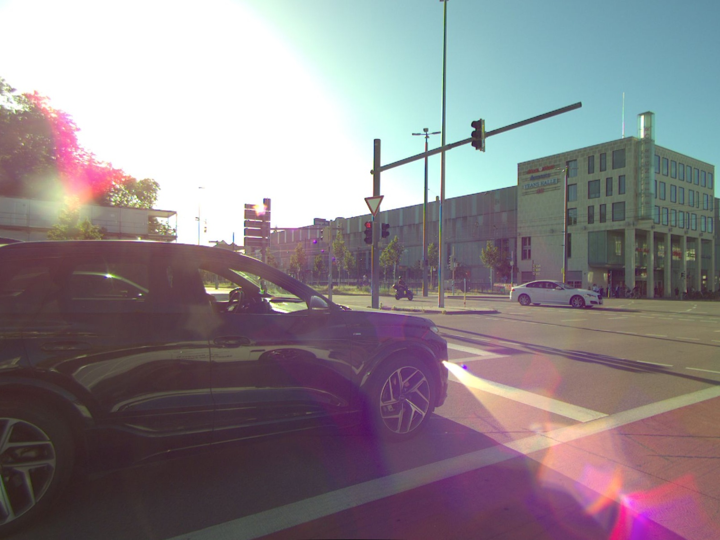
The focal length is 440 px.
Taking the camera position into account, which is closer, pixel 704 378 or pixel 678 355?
pixel 704 378

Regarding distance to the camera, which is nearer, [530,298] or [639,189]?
[530,298]

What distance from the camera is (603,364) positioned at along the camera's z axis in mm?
7468

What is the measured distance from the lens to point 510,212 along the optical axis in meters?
75.6

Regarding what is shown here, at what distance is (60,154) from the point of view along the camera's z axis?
47170 mm

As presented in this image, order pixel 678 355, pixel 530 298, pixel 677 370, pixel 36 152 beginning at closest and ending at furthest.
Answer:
pixel 677 370 → pixel 678 355 → pixel 530 298 → pixel 36 152

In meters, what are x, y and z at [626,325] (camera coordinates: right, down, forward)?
(7.99, 1.60, 13.38)

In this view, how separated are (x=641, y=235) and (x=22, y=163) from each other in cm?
8621

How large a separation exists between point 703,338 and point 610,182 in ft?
196

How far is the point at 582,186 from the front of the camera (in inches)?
2588

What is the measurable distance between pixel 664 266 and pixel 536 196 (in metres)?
20.7

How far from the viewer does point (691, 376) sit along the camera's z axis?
22.1 feet

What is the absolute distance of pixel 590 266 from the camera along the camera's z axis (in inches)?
2599

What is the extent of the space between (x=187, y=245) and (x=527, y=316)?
14383 millimetres

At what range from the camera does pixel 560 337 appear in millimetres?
10602

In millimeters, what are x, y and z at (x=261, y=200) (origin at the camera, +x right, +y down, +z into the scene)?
(-7393, -4988, 33188)

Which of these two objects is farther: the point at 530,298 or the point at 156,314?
the point at 530,298

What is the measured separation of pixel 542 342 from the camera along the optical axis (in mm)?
9720

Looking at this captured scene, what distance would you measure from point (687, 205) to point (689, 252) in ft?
23.6

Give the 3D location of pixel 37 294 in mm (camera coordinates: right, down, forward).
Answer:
(-1908, 137, 2594)

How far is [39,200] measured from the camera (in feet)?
134

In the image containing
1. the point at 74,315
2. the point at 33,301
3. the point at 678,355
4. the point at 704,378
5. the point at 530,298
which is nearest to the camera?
the point at 33,301

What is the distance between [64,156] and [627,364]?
2197 inches
